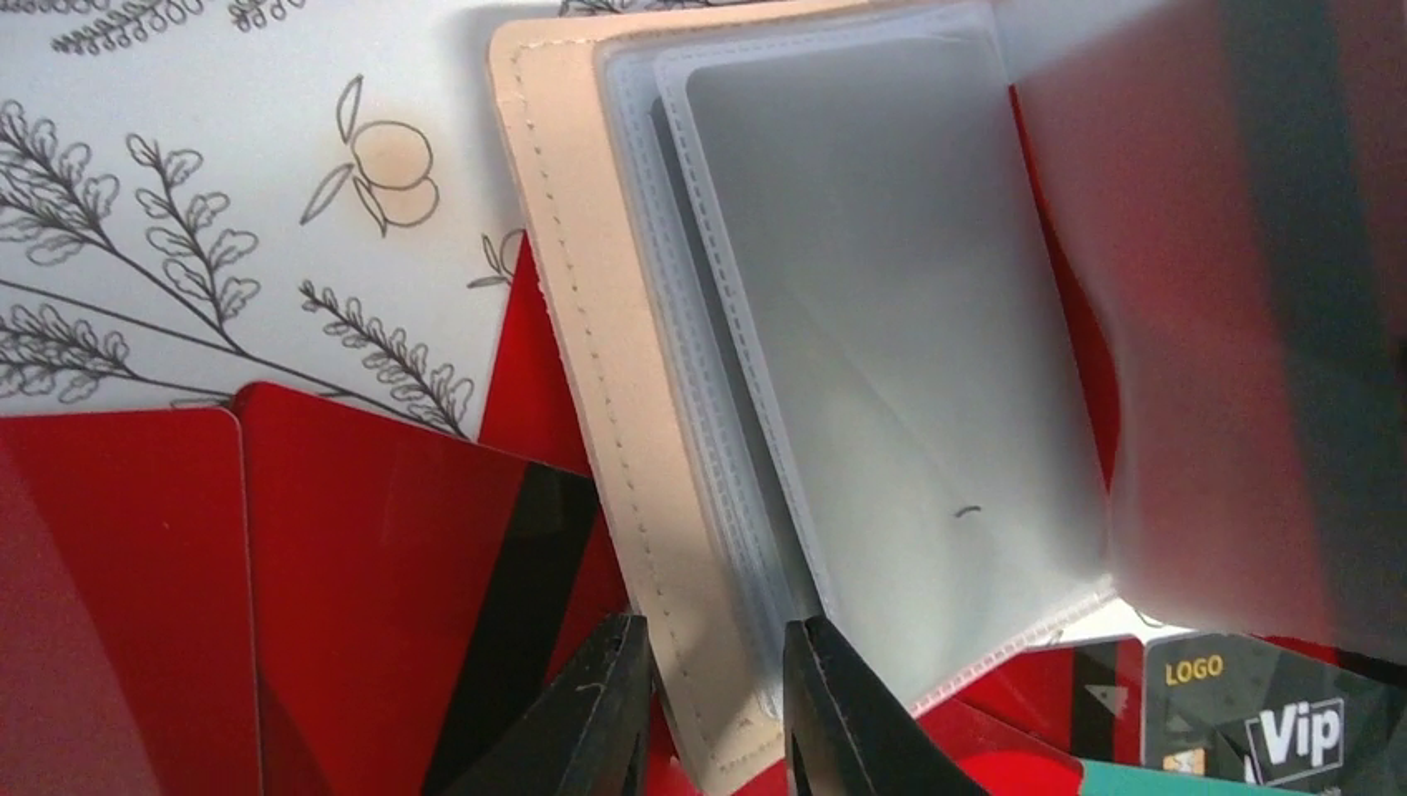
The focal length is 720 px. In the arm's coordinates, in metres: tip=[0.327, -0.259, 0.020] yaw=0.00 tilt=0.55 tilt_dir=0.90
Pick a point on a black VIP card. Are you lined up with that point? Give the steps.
Black VIP card: pixel (1263, 717)
Spot straight below the gripper: (713, 648)
Offset right in the picture ≈ 0.124 m
Offset up in the picture ≈ -0.035 m
Picture right, in the arm's axes = (cos(yaw), sin(yaw)) = (cos(0.00), sin(0.00)) = (1.000, 0.000)
Picture up, in the arm's axes = (-sin(yaw), cos(yaw)) = (0.000, 1.000)
Move = offset right × picture right + offset up × picture up = 0.124 × (1.000, 0.000) + (-0.035) × (0.000, 1.000) = (0.124, -0.035) m
New position = tip + move = (0.327, -0.259) + (0.124, -0.035) = (0.451, -0.294) m
Length of the move = √(0.124² + (-0.035)²) = 0.129 m
Lined up (within 0.02 m)? 0.129 ≥ 0.02, so no
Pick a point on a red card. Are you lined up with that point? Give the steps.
Red card: pixel (125, 543)
Spot straight below the gripper: (713, 648)
Offset right in the picture ≈ -0.069 m
Offset up in the picture ≈ 0.019 m
Picture right, in the arm's axes = (cos(yaw), sin(yaw)) = (cos(0.00), sin(0.00)) = (1.000, 0.000)
Picture up, in the arm's axes = (-sin(yaw), cos(yaw)) = (0.000, 1.000)
Move = offset right × picture right + offset up × picture up = -0.069 × (1.000, 0.000) + 0.019 × (0.000, 1.000) = (-0.069, 0.019) m
New position = tip + move = (0.327, -0.259) + (-0.069, 0.019) = (0.258, -0.240) m
Length of the move = √((-0.069)² + 0.019²) = 0.072 m
Lined up (within 0.02 m)? 0.072 ≥ 0.02, so no
